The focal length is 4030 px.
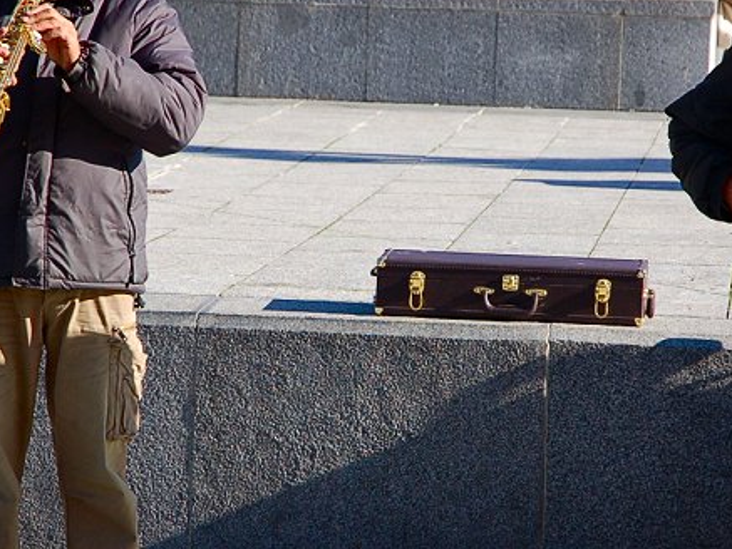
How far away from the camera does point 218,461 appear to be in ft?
38.6

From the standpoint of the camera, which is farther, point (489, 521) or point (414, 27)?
point (414, 27)

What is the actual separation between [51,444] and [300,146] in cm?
1064

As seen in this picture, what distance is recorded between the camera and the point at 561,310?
11.5 meters

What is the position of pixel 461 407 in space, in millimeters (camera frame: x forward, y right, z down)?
(11529, 273, 381)

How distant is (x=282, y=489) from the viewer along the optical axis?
11.8 metres

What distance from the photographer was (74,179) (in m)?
9.57

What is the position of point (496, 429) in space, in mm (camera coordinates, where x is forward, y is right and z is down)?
(11528, 374, 443)

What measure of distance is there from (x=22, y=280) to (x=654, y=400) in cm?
251

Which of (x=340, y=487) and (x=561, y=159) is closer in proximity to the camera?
(x=340, y=487)

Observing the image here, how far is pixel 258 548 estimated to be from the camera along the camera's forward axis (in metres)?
11.9

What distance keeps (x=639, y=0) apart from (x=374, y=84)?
188 centimetres

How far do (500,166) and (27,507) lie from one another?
9.46 meters

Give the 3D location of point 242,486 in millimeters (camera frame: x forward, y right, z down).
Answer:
(11807, -363, 620)

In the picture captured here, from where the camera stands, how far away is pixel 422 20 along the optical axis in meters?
26.7

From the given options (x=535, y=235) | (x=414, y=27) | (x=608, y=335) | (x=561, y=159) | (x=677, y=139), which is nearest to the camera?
(x=677, y=139)

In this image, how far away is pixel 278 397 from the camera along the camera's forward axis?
11.6 m

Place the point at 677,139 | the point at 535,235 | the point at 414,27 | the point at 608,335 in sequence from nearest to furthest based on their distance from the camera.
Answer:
the point at 677,139 < the point at 608,335 < the point at 535,235 < the point at 414,27

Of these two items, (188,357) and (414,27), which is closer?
(188,357)

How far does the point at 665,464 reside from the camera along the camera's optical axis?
11431mm

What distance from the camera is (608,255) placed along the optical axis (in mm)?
15392

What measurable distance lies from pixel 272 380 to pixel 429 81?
15.3 metres

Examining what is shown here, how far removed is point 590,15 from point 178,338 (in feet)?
49.6
